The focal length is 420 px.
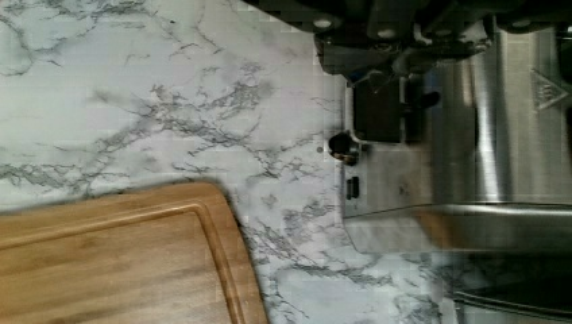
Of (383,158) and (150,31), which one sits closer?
(383,158)

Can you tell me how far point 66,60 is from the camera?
35.5 cm

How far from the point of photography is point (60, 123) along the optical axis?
345mm

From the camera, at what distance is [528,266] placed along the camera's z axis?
37.9 cm

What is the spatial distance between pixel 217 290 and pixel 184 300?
0.084 ft

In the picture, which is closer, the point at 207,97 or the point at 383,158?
the point at 383,158

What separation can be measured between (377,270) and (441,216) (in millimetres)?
167

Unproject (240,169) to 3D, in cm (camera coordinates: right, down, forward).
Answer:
(-4.4, 1.0, 35.8)

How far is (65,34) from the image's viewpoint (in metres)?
0.359

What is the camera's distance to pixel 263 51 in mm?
381

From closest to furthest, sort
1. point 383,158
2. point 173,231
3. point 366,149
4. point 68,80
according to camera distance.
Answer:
1. point 383,158
2. point 366,149
3. point 173,231
4. point 68,80

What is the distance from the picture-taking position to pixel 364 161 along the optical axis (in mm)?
289

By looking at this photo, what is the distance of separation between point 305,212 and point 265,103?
0.339 ft

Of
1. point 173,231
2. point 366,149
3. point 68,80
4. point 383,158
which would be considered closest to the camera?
point 383,158

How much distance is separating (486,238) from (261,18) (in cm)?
28.1

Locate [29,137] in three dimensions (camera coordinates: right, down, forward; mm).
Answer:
(-214, -17, 339)

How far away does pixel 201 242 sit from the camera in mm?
325

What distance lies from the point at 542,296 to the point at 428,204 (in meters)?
0.140

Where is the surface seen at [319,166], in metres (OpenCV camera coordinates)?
(0.024, 0.008, 0.368)

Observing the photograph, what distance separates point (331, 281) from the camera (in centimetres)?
35.1

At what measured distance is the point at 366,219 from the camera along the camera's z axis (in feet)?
0.927

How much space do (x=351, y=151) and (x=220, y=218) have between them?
4.55 inches

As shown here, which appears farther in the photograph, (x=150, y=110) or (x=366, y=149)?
(x=150, y=110)
